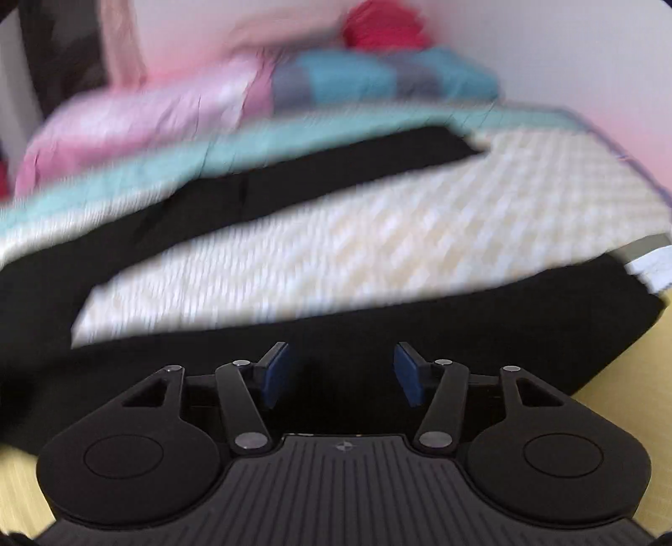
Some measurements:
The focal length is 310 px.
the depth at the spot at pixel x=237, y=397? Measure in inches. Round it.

3 inches

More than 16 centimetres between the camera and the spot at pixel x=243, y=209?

Yes

